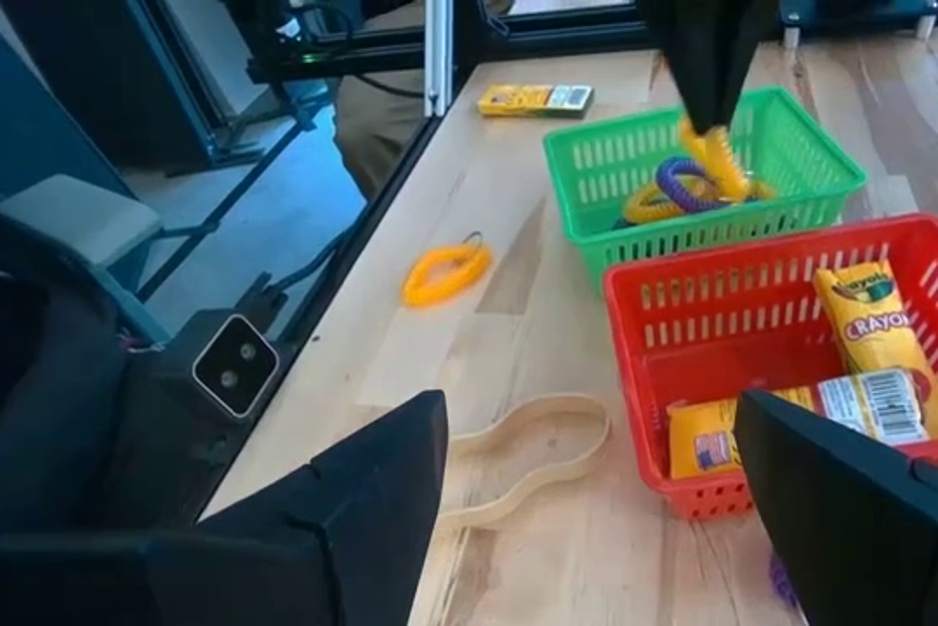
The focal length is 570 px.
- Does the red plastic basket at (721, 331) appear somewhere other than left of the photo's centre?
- Yes
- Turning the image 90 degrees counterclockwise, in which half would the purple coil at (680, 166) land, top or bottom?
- Top
